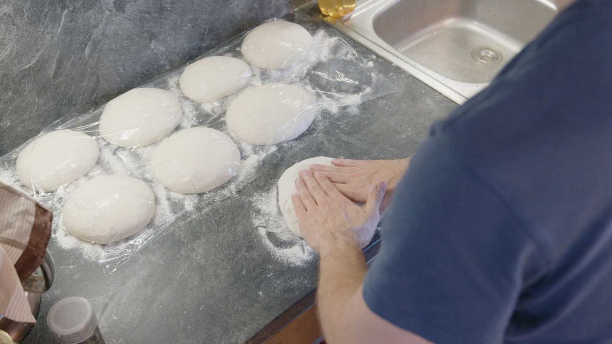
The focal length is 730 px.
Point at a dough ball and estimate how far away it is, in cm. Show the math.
Position in the image: (108, 208)
Endpoints: (63, 219), (153, 198)
Span in pixels = √((153 - 63)² + (219 - 198)²) = 92 px
Real span ≈ 18.5 cm
Distance = focal length · real span / span in pixels = 730 · 18.5 / 92 = 146.8 cm
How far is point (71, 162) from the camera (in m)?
1.52
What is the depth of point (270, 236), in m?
1.44
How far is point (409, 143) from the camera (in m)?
1.60
